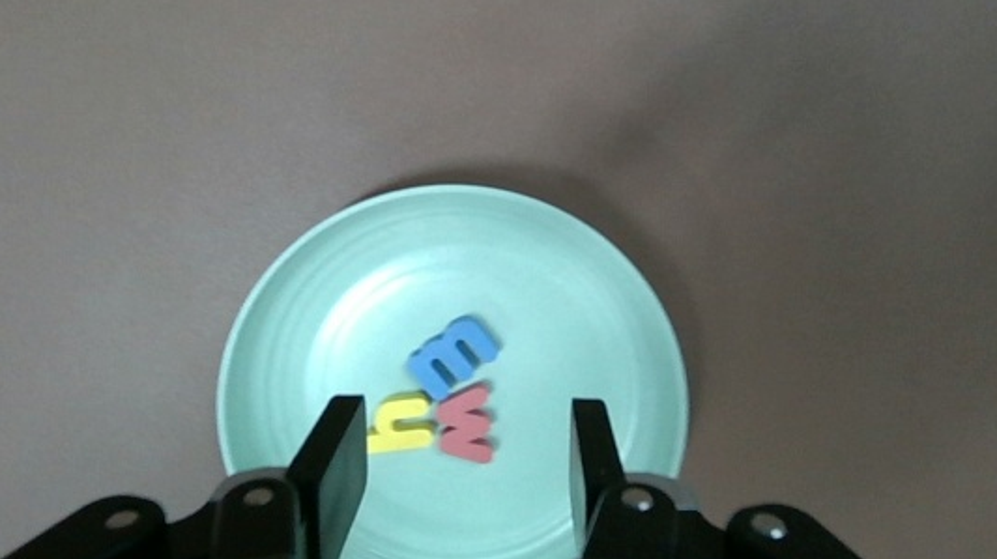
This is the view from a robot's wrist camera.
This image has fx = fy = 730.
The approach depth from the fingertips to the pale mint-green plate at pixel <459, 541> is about 165 mm.
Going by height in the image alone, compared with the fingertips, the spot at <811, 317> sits higher.
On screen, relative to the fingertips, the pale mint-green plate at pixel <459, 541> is lower.
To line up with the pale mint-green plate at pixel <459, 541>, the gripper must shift left.
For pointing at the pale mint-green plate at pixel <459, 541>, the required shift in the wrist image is down.
